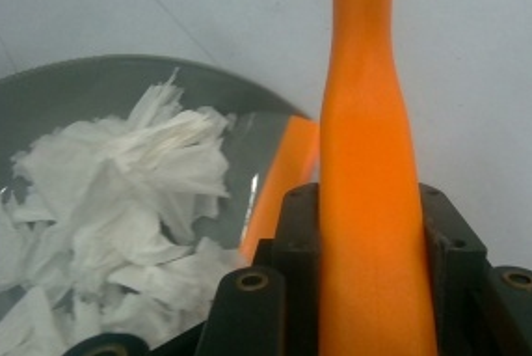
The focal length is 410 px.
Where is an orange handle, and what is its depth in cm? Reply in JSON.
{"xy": [378, 351], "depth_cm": 7.3}
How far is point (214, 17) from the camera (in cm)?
23.6
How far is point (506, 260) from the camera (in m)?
0.149
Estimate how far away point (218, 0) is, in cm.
24.3
